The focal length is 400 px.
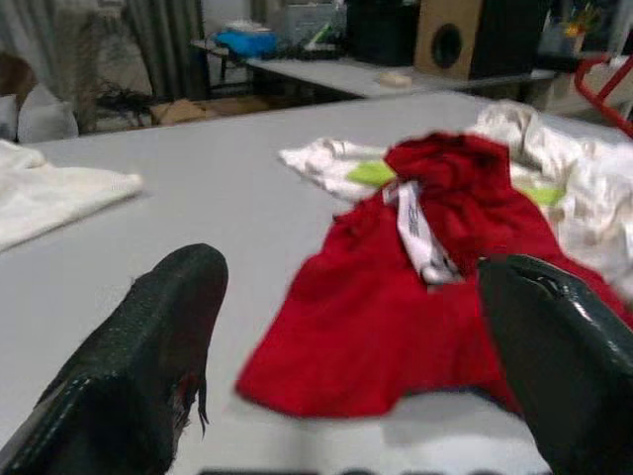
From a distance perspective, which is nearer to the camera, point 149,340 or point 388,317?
point 149,340

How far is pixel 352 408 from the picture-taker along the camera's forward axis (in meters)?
0.211

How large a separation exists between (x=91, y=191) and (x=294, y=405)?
0.342m

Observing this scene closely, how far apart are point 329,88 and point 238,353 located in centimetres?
84.5

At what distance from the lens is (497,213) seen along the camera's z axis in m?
0.312

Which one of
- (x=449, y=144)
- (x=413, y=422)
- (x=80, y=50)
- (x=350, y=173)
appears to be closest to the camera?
(x=413, y=422)

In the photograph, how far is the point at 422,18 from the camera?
1067mm

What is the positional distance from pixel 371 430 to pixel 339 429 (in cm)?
1.6

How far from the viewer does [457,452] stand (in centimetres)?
19.1

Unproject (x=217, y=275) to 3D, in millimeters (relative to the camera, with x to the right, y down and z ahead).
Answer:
(-24, 8, 94)

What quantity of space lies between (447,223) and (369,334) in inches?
4.36

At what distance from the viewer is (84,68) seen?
1068 millimetres

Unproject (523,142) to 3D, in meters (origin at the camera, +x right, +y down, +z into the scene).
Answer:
(0.264, -0.125, 0.508)

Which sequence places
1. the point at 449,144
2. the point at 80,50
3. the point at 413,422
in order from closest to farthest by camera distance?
the point at 413,422 → the point at 449,144 → the point at 80,50

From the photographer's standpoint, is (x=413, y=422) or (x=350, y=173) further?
(x=350, y=173)

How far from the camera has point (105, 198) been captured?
1.369 ft

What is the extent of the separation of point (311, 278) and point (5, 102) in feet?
4.458

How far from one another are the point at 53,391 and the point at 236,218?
13.74 inches

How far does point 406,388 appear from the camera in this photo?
0.700 ft

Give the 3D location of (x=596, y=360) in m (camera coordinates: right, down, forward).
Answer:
(0.043, 0.019, 0.061)

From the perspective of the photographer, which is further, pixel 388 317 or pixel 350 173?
pixel 350 173

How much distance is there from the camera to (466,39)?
0.963 m

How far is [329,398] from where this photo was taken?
0.215m
